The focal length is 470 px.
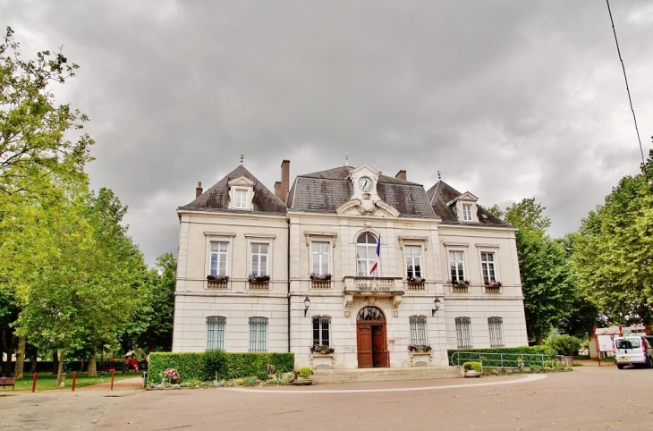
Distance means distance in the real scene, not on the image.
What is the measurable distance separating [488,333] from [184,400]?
18.5 meters

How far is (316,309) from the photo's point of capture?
2473 cm

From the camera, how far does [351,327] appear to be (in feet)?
81.7

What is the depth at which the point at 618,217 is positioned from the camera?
3072cm

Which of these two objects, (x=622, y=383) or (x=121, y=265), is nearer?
(x=622, y=383)

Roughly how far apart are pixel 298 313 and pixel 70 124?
45.5ft

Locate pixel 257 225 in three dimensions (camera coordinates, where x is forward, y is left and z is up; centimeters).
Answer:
(2605, 381, -57)

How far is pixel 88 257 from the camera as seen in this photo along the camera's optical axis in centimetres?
2642

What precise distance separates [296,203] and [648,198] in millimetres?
19703

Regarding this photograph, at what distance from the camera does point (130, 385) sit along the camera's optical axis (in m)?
24.0

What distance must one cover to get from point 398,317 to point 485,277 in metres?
6.85

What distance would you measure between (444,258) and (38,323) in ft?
71.9

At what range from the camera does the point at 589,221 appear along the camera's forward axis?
38.3 m

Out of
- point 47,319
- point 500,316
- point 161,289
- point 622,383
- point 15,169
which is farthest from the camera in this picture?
point 161,289

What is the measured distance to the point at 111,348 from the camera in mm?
31922

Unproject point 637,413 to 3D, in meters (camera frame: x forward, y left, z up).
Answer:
(10.95, -7.19, -4.58)

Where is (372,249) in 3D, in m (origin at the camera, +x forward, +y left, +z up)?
(26.64, -2.59, -1.89)

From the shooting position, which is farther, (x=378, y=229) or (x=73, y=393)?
(x=378, y=229)

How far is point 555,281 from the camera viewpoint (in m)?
33.4

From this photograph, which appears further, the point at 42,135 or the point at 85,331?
the point at 85,331

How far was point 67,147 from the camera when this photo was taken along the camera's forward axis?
15.0m

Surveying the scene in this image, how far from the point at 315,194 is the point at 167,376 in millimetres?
12116

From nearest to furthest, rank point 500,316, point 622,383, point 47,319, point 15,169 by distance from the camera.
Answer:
1. point 15,169
2. point 622,383
3. point 47,319
4. point 500,316
